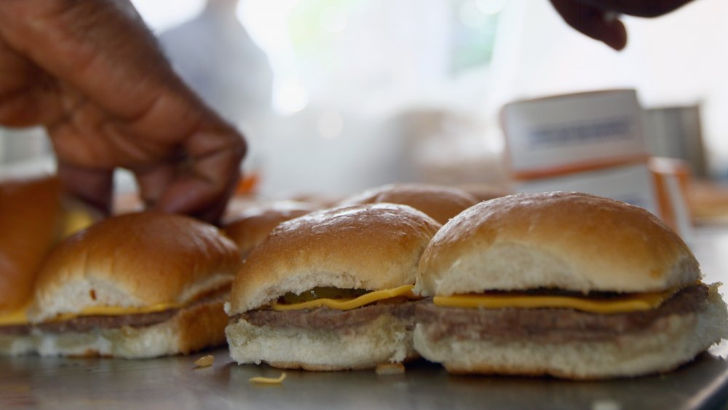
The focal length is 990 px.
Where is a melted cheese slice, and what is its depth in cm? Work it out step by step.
Pixel: (559, 302)
Edge pixels: (432, 300), (668, 298)
Size in pixels = sqrt((668 - 432)^2 + (300 - 298)^2) = 236 px
Real size ≈ 5.6 cm
Distance = focal length * real size / size in pixels = 990 * 5.6 / 236 = 23.5 cm
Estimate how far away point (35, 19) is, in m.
0.30
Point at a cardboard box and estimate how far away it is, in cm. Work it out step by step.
Pixel: (574, 133)
Edge pixels: (507, 142), (642, 124)
Size in pixels = sqrt((642 - 507)^2 + (142 - 124)^2) = 136 px
Real size ≈ 5.9 cm
Distance = focal length * real size / size in pixels = 990 * 5.9 / 136 = 42.9 cm
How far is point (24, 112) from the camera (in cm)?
37.2
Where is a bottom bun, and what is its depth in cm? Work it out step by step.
Pixel: (322, 345)
Edge pixels: (229, 345), (411, 344)
Size in pixels = sqrt((411 - 229)^2 + (345 - 344)^2) = 182 px
Real size ≈ 4.9 cm
Distance = focal length * real size / size in pixels = 990 * 4.9 / 182 = 26.7 cm
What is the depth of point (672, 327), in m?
0.23
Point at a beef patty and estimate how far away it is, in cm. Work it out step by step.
Pixel: (552, 321)
Edge pixels: (417, 321), (703, 308)
Size in pixels = sqrt((703 - 417)^2 + (321 - 308)^2) = 286 px
Real size ≈ 7.0 cm
Distance = focal length * real size / size in pixels = 990 * 7.0 / 286 = 24.2 cm
